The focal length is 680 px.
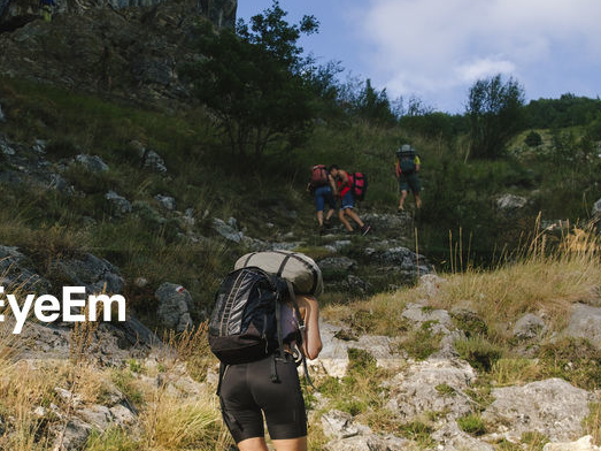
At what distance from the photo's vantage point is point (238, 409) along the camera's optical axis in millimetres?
3833

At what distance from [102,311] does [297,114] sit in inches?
401

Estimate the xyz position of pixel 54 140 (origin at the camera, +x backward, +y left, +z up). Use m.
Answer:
(-12.89, 4.81, 1.67)

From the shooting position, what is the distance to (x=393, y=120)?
2623 centimetres

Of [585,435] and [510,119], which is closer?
[585,435]

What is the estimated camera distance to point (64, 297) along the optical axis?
679 centimetres

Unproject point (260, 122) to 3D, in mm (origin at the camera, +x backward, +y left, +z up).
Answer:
(-16155, 1030, 2328)

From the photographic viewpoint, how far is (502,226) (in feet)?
45.4

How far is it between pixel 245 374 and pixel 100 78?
673 inches

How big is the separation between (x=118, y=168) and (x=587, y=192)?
31.3ft

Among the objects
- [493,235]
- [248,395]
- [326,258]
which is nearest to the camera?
[248,395]

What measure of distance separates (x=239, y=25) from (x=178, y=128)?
281 centimetres

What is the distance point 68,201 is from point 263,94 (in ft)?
22.4

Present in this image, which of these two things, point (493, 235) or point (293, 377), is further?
point (493, 235)

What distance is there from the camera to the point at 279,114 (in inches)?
633

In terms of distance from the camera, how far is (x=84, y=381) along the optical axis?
16.8ft

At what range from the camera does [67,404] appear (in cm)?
478

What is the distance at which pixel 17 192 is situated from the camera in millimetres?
9632

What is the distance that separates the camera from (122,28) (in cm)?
2115

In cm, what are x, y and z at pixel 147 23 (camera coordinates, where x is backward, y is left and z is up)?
(-2245, 508, 652)

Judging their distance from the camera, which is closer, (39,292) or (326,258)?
(39,292)

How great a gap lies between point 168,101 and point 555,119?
2626 cm

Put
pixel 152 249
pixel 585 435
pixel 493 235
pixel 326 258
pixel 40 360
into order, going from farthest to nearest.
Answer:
pixel 493 235
pixel 326 258
pixel 152 249
pixel 585 435
pixel 40 360
